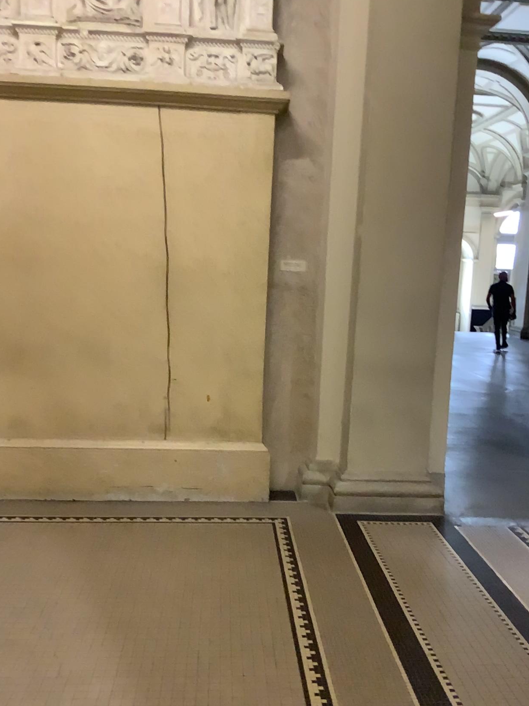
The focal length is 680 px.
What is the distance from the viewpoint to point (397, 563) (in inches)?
147

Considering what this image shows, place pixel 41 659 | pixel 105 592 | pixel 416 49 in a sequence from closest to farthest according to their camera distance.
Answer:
pixel 41 659 → pixel 105 592 → pixel 416 49

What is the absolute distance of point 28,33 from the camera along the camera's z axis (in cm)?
425

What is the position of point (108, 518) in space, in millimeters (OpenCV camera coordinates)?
(-963, 1022, 4249)

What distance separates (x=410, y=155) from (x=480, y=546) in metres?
2.42

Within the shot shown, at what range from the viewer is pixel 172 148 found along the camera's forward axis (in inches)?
170

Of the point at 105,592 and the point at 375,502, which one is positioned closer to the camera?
the point at 105,592

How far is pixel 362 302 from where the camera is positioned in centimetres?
442

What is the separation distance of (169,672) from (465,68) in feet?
12.3

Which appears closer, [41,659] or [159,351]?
[41,659]

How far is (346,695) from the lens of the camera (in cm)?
257

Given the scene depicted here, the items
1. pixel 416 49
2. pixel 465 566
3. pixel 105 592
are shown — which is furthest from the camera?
pixel 416 49

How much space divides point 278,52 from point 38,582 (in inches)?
138

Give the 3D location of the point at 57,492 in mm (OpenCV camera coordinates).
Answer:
(-1348, 908, 4478)

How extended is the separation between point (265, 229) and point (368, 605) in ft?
8.23

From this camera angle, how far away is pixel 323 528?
4.22 meters

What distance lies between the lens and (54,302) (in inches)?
174

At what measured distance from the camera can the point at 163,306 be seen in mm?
4446

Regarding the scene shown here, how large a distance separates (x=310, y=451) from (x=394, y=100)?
238 cm

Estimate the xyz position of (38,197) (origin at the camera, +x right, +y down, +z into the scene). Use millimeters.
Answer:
(-1423, -979, 4315)

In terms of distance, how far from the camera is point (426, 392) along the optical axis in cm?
452

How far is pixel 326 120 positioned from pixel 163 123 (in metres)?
1.08

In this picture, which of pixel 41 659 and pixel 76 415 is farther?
pixel 76 415
